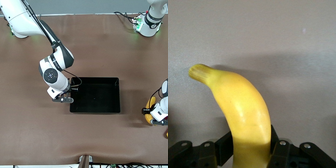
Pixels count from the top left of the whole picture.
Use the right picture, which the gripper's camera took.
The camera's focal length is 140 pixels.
(1) What's the camera depth reading for the banana at (240,108)? A rough figure will do.
Solution: 11 cm
(2) I'd like the distance from the camera to point (241,42). A rough figure will do.
Solution: 17 cm
(3) Range to point (213,123)? A rough figure will do.
Solution: 18 cm
